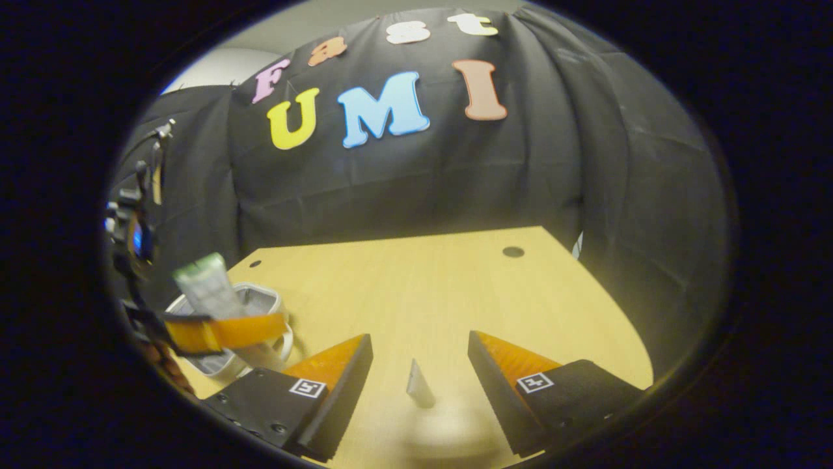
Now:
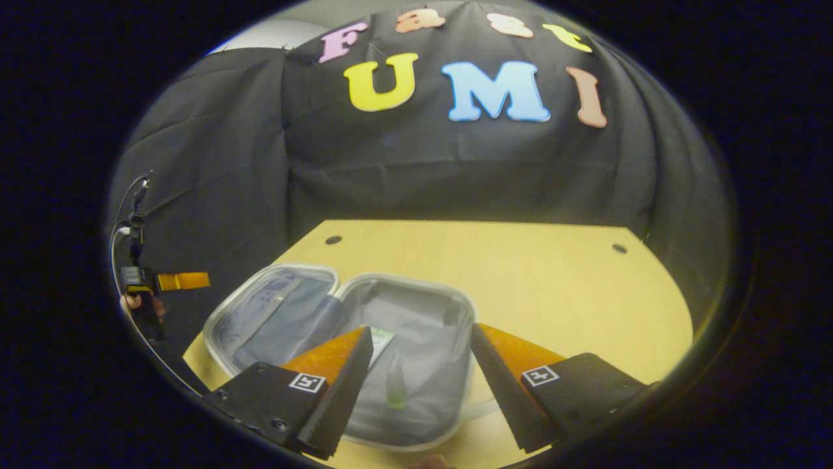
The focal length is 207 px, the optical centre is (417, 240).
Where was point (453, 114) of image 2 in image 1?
[346, 142]
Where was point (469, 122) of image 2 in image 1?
[359, 146]
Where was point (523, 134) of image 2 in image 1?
[406, 148]
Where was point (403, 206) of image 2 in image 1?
[318, 231]
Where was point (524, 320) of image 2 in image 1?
[335, 329]
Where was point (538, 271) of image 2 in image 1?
[383, 285]
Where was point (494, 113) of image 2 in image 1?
[379, 133]
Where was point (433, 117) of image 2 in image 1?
[331, 147]
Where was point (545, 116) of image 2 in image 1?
[425, 124]
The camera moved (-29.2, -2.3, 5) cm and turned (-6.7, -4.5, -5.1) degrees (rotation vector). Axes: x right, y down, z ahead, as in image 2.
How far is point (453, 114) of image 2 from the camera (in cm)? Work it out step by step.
Same point in image 1: (346, 142)
Lens distortion: too large to triangulate
Depth ≈ 55.5 cm
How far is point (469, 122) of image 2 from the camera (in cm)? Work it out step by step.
Same point in image 1: (359, 146)
Lens distortion: too large to triangulate
Depth ≈ 55.3 cm
